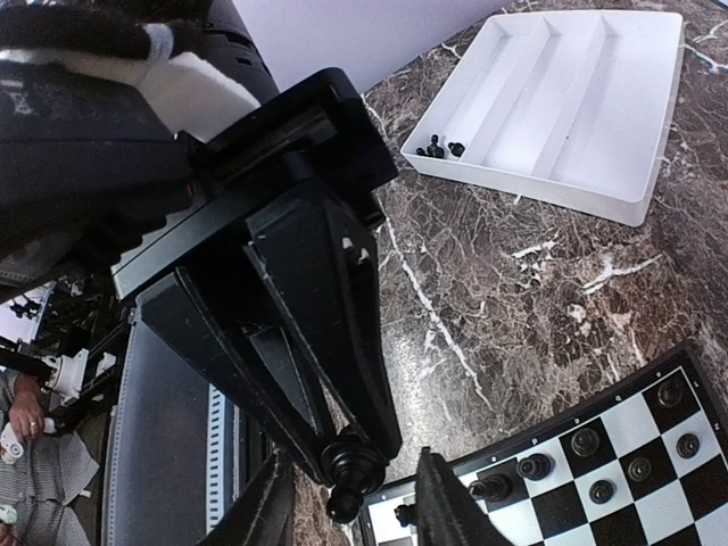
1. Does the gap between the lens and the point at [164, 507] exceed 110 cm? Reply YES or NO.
NO.
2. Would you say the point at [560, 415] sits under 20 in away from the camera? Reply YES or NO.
YES.
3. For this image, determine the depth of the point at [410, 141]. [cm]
41
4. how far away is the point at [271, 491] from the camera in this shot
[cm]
7
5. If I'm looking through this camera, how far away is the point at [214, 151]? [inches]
4
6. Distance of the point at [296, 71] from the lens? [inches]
24
